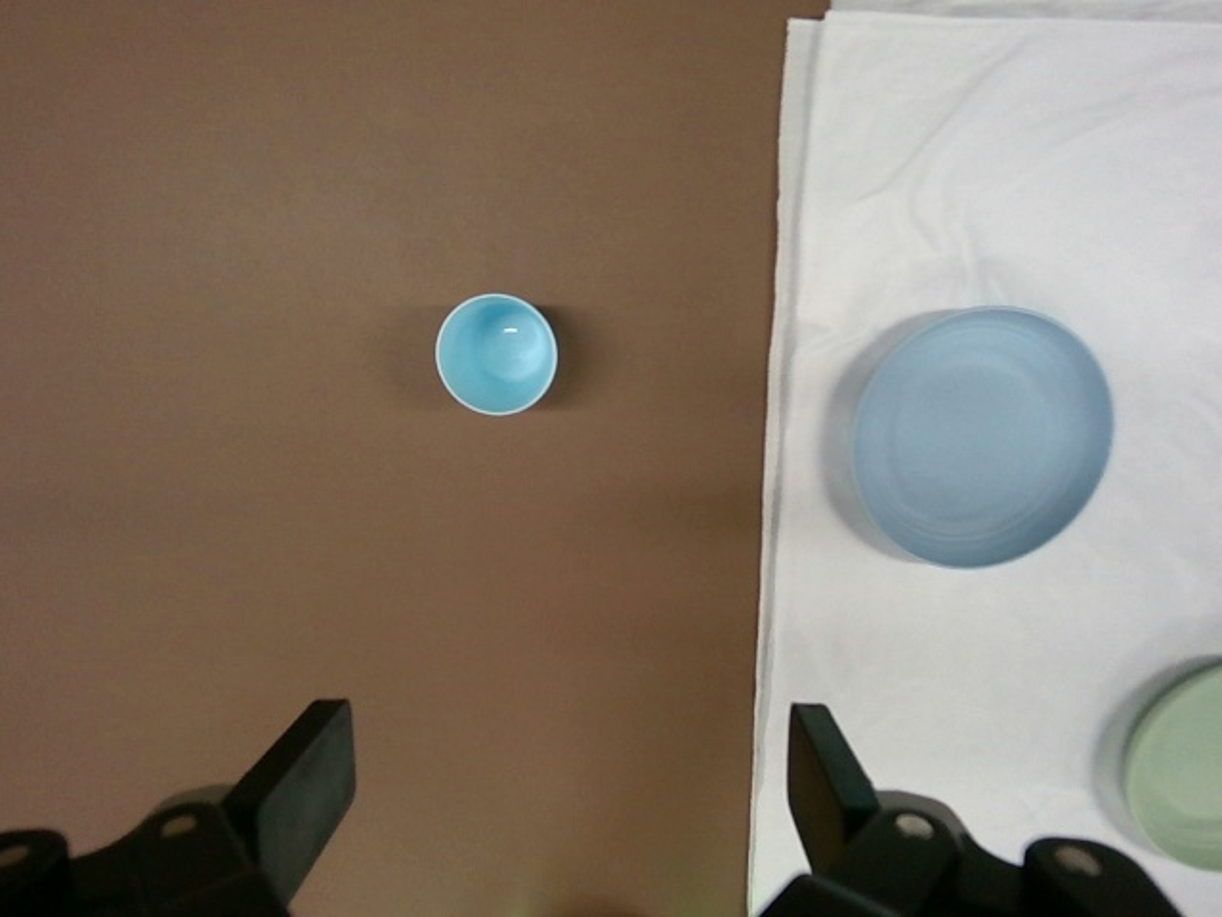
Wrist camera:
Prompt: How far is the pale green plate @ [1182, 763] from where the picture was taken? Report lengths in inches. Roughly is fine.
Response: 25 in

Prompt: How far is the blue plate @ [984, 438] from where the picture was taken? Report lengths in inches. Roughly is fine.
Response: 22 in

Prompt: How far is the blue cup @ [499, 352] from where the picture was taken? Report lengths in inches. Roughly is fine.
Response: 21 in

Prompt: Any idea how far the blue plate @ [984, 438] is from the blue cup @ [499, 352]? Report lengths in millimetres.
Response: 372 mm

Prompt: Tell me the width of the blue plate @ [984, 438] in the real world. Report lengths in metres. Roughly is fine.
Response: 0.20 m

